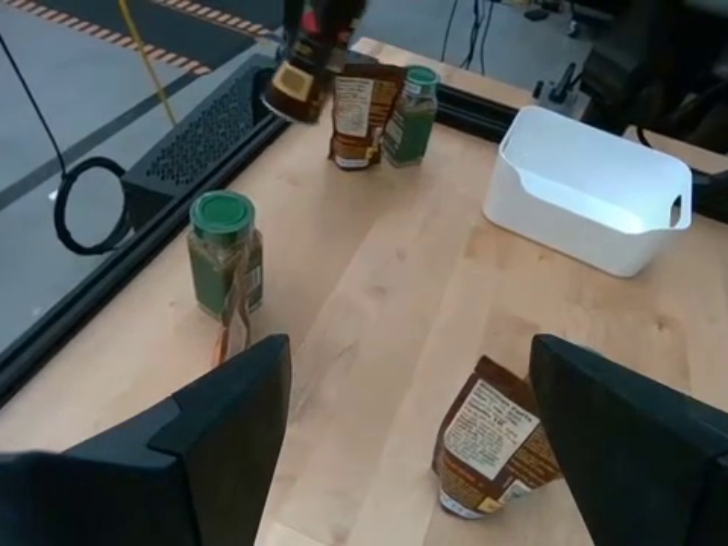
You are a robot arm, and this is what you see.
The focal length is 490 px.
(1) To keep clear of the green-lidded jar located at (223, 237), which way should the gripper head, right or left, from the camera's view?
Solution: right
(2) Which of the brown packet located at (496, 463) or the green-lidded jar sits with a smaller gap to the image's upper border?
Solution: the green-lidded jar
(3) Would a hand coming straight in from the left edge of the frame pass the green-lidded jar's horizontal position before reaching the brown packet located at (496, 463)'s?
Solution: yes
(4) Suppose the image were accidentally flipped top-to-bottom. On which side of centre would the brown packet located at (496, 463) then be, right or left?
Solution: right
